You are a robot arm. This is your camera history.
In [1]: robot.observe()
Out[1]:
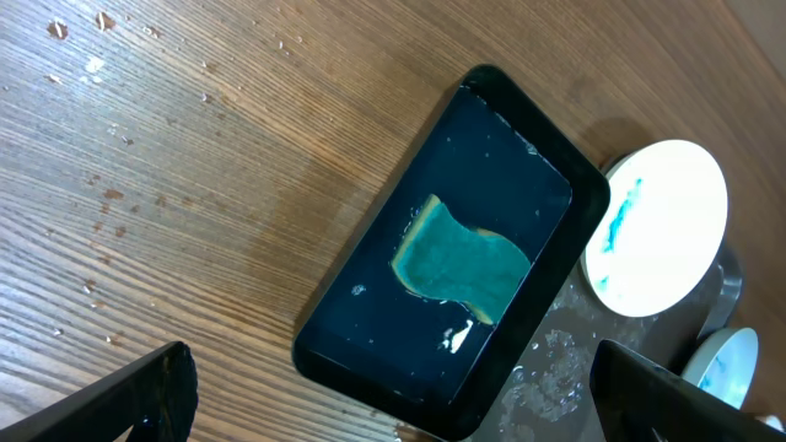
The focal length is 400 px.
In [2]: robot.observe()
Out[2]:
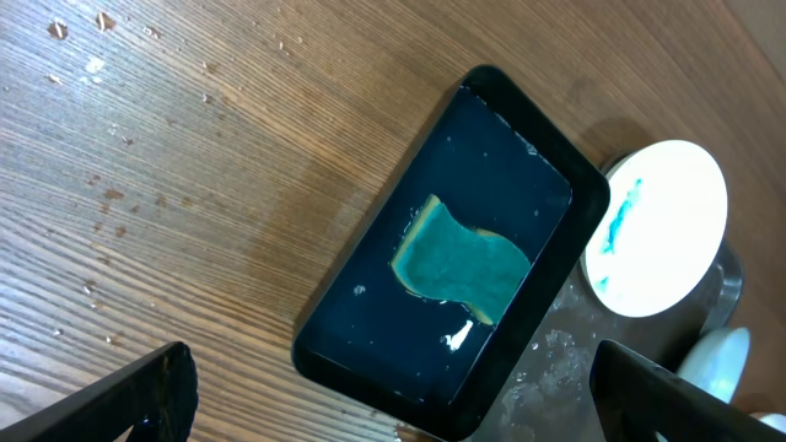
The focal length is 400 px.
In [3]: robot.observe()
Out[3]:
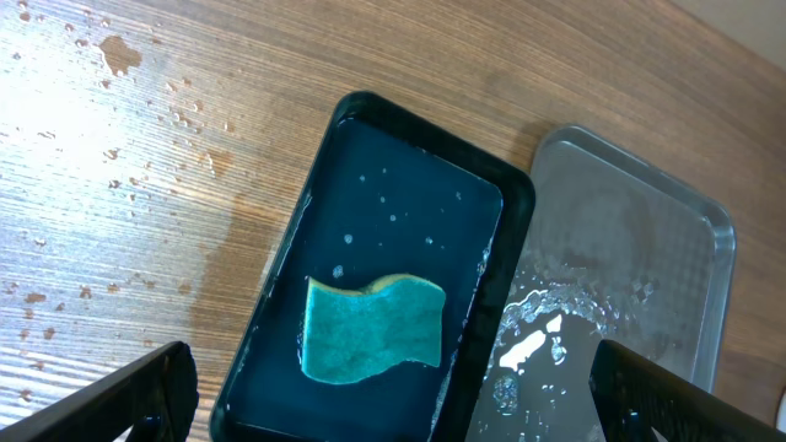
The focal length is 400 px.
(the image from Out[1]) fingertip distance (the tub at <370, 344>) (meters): 0.250
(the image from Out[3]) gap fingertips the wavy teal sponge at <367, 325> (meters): 0.204
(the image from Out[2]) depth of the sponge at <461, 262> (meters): 0.323
